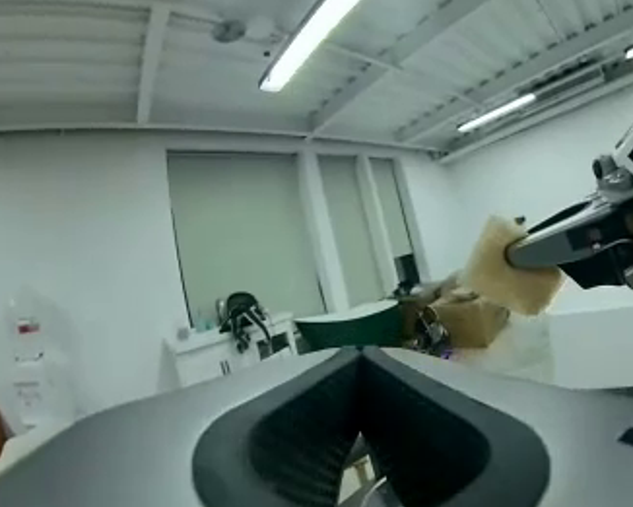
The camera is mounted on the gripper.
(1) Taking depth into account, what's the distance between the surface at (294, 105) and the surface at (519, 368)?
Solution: approximately 3.35 m
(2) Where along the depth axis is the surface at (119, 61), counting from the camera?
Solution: approximately 1.71 m
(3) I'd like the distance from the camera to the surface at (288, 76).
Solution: approximately 1.91 m
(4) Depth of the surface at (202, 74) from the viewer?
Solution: approximately 2.12 m
